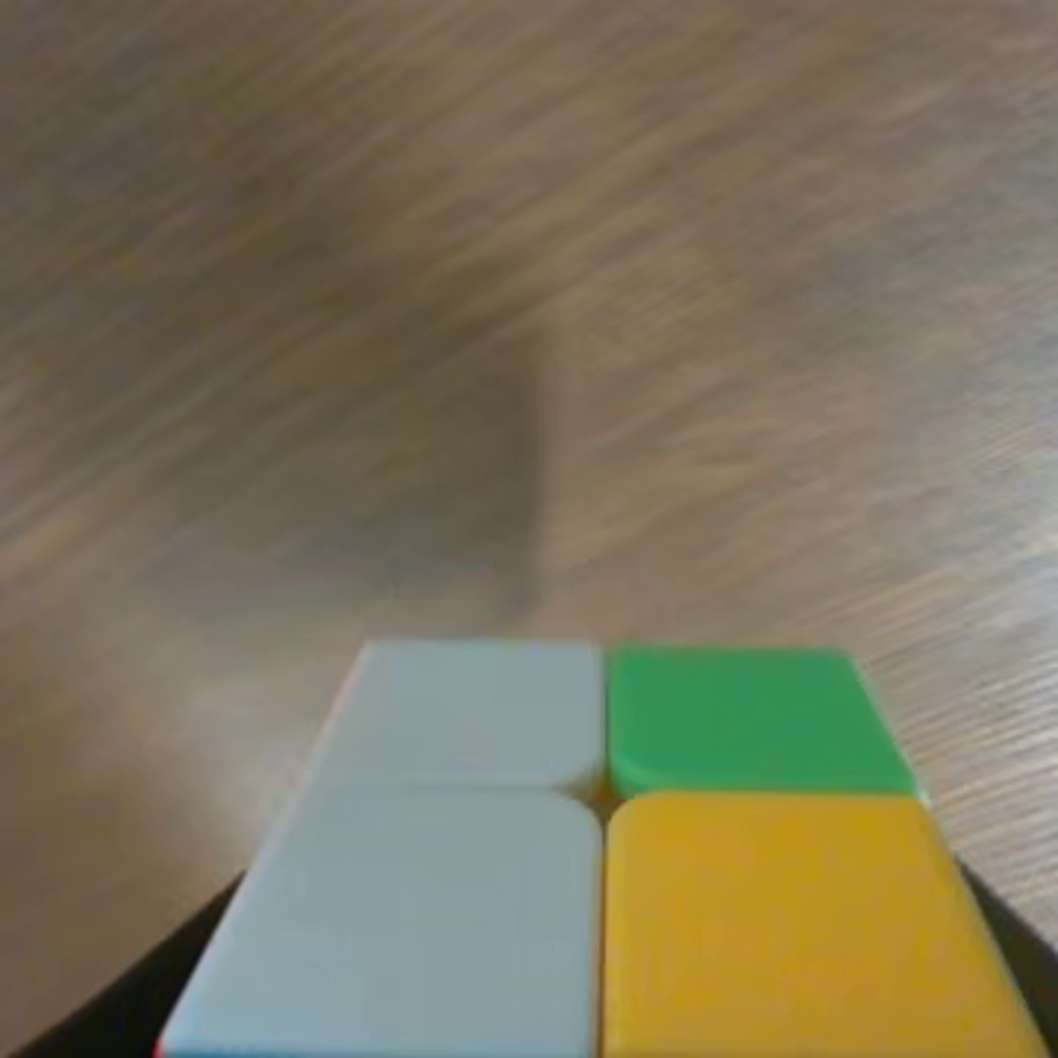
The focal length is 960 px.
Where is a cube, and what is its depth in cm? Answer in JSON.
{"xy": [800, 941], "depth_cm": 6.0}
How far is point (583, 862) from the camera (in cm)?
6.7
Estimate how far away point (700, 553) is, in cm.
14.7
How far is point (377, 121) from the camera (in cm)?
13.1
